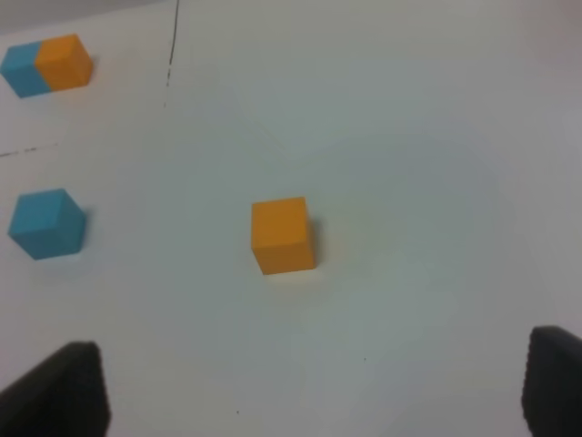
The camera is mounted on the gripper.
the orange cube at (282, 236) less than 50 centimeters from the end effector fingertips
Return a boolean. true
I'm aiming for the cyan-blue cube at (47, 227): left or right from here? Left!
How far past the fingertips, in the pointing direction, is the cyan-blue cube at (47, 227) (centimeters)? Around 23.5 centimeters to go.
